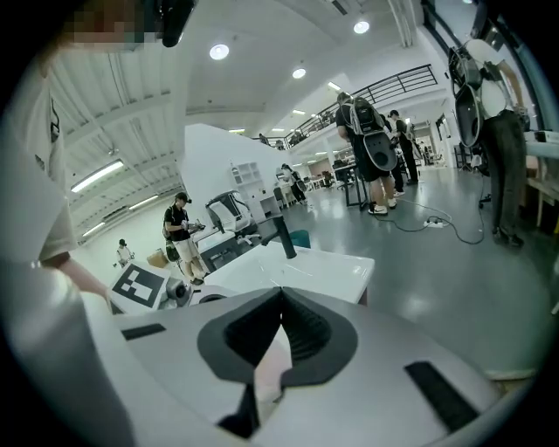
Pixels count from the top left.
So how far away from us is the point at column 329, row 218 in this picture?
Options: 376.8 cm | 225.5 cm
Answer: 225.5 cm
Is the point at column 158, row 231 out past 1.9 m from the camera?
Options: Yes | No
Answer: Yes
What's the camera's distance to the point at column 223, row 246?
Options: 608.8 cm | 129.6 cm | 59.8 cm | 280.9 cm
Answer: 129.6 cm
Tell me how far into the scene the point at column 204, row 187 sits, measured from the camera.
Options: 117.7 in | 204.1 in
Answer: 117.7 in
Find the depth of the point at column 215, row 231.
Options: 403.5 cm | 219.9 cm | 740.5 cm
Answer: 219.9 cm
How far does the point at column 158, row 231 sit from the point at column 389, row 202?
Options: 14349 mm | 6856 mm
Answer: 6856 mm
